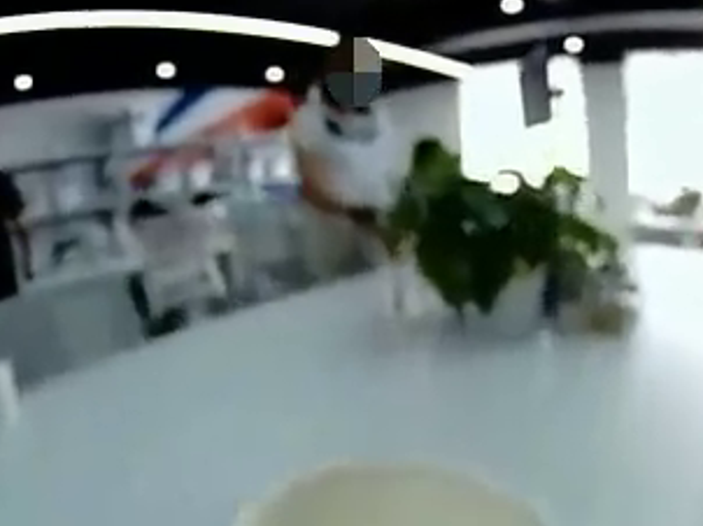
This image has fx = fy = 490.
the point at column 625, row 57 observed depth: 4.43 m
the point at column 634, row 492 observed depth: 0.35 m
the point at column 597, row 105 observed depth: 4.77 m
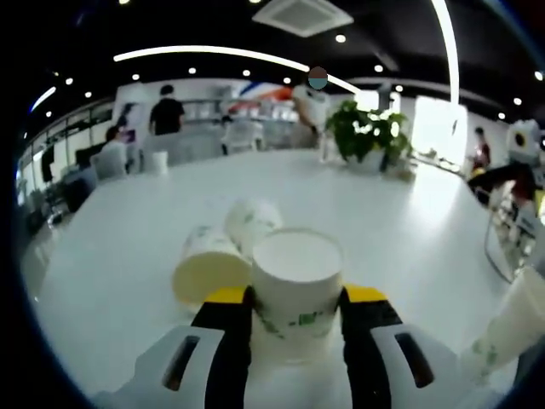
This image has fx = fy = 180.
the point at column 267, row 84 observed depth: 4.65 m
the point at column 439, row 172 observed depth: 1.10 m
the point at column 187, row 294 observed depth: 0.12 m
